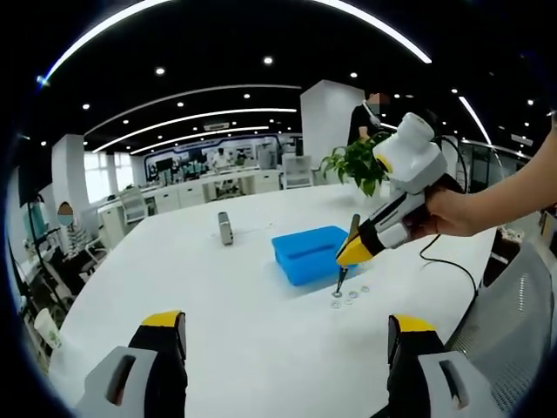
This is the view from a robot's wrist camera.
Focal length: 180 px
Along the camera's viewing axis, pixel 179,113 is 3.41 metres out.
Along the camera's viewing axis, pixel 162,152 is 4.56 metres out.
Along the camera's viewing axis, pixel 307,179 is 2.95 metres out.
Along the camera's viewing axis, pixel 162,273 is 0.37 metres out.
Along the camera's viewing axis, pixel 278,381 is 0.16 metres out.
Along the camera's viewing axis, pixel 197,182 is 2.37 metres out.
Measured from the camera, pixel 261,167 is 3.39 metres away.
The Euclidean distance from pixel 162,273 to pixel 162,152 measures 6.18 metres.
